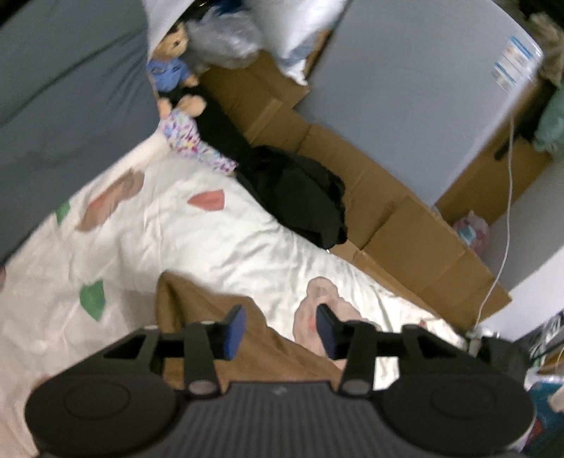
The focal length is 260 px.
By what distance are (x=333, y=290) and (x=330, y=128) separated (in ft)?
1.326

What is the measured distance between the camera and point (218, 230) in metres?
0.499

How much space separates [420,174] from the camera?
568 millimetres

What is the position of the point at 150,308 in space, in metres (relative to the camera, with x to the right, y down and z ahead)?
(-0.210, 0.097, 0.383)

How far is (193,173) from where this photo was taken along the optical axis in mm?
511

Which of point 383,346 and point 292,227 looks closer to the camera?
point 383,346

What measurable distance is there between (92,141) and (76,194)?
0.122 m

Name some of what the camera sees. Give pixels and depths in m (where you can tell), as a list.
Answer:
- sheet (176, 240): 0.451 m
- grey cushion (71, 88)

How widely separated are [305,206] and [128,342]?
0.527 m

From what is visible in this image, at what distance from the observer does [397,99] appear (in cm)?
49.2

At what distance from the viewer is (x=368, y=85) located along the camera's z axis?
50.4 centimetres

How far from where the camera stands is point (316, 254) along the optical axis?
0.600 metres

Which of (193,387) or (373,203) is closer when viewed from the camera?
(193,387)

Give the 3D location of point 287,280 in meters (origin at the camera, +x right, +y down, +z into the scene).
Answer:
(0.016, 0.065, 0.530)

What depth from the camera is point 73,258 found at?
360 millimetres

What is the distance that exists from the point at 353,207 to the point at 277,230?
0.225 meters

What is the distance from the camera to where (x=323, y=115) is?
1.975ft

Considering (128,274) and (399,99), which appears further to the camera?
(399,99)
